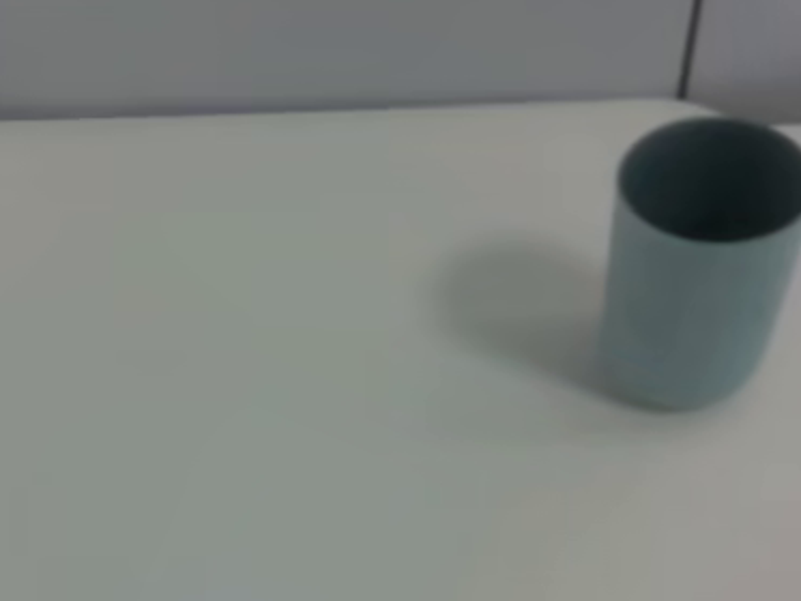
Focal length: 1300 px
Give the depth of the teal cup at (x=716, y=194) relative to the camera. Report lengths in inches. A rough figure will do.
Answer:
20
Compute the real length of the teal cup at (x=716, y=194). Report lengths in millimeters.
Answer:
109
